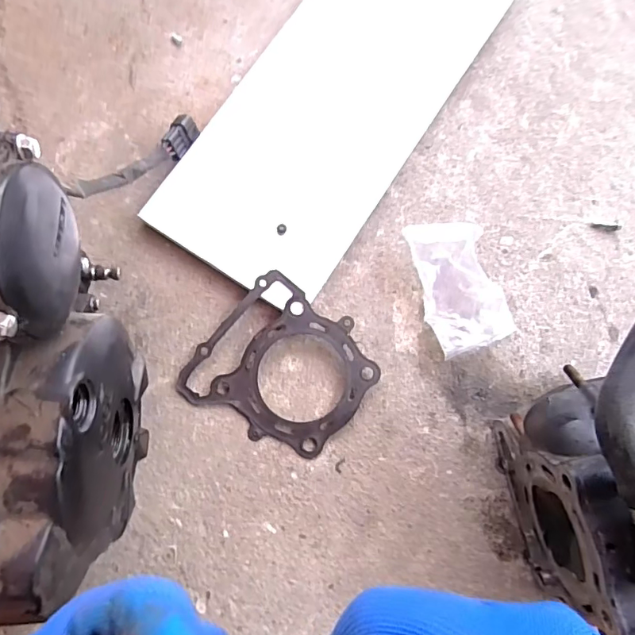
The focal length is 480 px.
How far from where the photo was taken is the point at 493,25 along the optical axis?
0.480 m

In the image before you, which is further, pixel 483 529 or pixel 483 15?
pixel 483 15

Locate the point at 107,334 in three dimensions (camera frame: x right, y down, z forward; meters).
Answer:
(-0.110, 0.009, 0.249)

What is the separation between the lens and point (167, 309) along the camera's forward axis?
0.424m

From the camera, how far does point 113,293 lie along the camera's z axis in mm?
420

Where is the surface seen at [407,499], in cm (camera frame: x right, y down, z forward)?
(7.8, 15.8, 41.3)

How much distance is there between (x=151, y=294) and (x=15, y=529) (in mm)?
251

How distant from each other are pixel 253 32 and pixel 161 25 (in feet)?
0.292

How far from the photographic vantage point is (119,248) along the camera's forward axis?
0.427m

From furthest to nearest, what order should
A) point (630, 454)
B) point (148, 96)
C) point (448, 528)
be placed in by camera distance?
point (148, 96), point (448, 528), point (630, 454)

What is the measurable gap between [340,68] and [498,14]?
17.5 centimetres

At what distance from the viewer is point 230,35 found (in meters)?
0.470

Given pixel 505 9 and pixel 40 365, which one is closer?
pixel 40 365

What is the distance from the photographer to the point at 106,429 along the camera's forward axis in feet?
0.781

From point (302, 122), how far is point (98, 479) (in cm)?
35.9

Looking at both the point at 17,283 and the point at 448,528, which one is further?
the point at 448,528

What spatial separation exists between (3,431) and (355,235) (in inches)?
12.85

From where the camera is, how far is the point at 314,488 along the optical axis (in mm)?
408

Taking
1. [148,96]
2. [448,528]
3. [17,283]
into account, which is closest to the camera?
[17,283]

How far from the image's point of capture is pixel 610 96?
1.605 ft

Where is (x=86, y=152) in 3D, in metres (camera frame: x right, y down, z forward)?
(-0.214, -0.152, 0.440)

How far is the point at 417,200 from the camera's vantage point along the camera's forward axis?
46.0 centimetres

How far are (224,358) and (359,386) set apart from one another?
0.399ft
